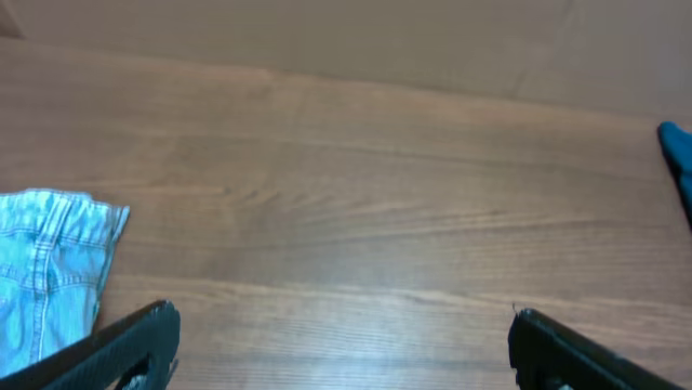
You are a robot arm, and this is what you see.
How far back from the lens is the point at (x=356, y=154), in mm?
503
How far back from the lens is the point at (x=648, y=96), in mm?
648
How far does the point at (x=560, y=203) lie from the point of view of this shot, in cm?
50.8
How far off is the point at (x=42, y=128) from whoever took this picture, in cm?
44.8
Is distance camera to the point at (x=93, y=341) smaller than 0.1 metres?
Yes
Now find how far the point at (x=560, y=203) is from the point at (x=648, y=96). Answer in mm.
347
